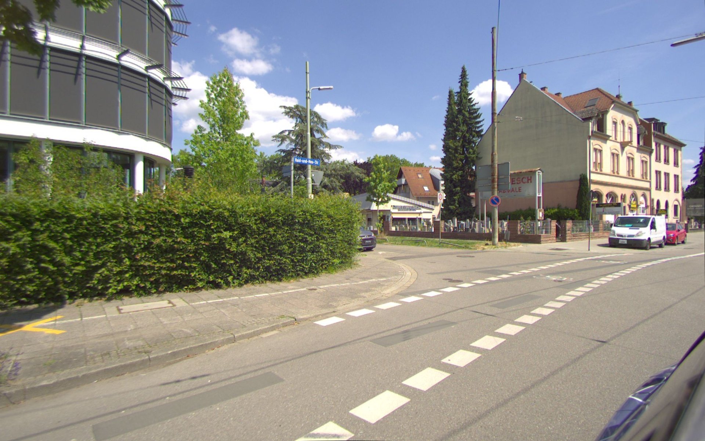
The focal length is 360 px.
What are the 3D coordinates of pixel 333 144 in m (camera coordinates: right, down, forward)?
(-3.18, -15.03, 79.24)

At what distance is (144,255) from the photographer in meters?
6.76

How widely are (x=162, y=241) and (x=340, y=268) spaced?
4973 millimetres

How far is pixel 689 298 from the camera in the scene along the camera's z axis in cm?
673

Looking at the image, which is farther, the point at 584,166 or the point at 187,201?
the point at 584,166

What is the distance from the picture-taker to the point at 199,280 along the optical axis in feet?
24.9

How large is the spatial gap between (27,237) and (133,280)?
1.70 m

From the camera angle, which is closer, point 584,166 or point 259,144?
point 259,144

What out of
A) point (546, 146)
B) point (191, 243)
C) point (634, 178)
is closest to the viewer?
point (191, 243)

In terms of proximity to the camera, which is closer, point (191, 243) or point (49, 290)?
point (49, 290)

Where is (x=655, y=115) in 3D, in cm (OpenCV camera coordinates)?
(3710, -1162, 4392)

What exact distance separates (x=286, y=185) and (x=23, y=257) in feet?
210

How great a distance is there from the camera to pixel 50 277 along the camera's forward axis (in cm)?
612

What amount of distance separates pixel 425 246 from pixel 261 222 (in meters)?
14.0

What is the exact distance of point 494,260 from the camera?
529 inches

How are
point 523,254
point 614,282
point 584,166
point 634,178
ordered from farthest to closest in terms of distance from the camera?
point 634,178 > point 584,166 > point 523,254 > point 614,282

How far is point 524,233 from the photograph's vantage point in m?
23.4

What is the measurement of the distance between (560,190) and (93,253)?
1529 inches

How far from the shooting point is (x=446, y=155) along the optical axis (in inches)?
1725

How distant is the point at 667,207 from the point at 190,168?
54.2m

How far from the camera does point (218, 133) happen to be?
19.0m

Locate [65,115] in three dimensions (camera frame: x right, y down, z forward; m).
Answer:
(-9.77, -3.36, 12.60)

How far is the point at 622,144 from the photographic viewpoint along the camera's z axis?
37.7m
